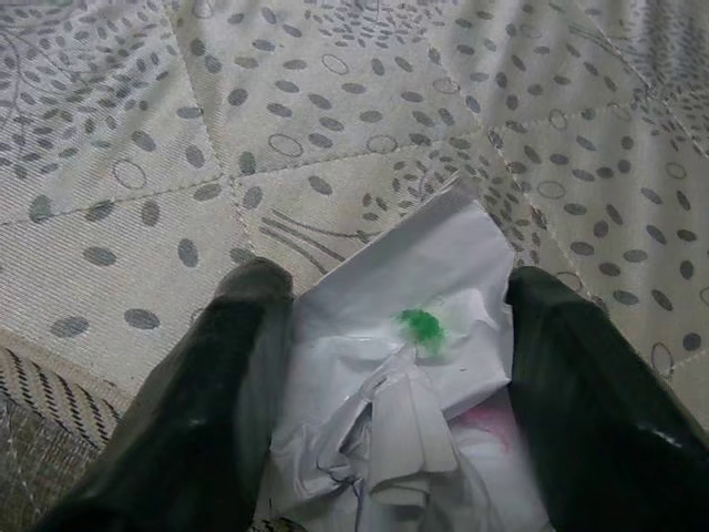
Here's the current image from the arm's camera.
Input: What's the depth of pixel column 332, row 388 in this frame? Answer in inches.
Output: 3.5
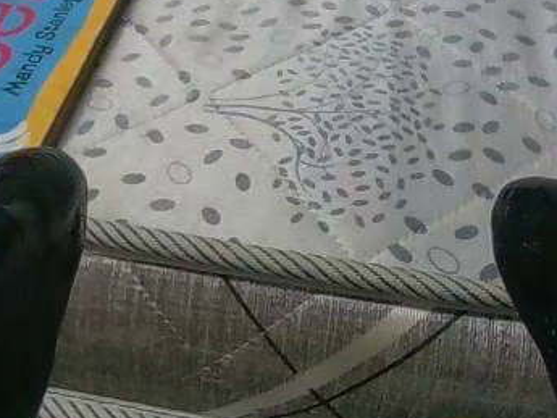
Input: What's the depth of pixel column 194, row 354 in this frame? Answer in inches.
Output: 9.2
